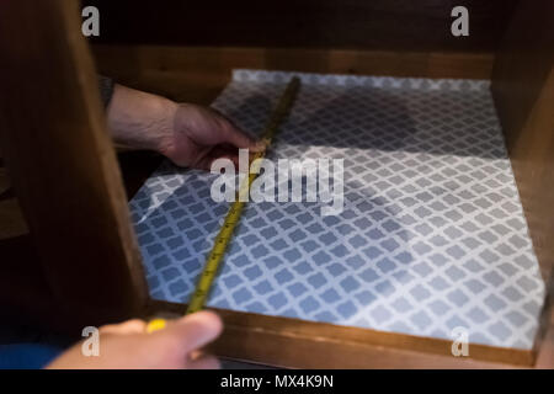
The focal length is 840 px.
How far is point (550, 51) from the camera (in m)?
1.05
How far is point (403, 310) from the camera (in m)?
0.94
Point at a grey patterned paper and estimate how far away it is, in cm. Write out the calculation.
Position in the image: (385, 225)
Opposite edges: (131, 203), (526, 225)
Span in the image = sqrt((526 - 131)^2 + (225 - 203)^2) = 396 px
Physical span ≈ 50.0 cm
Distance = focal length * physical span / span in the image = 840 * 50.0 / 396 = 106.1 cm
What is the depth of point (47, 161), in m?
0.84
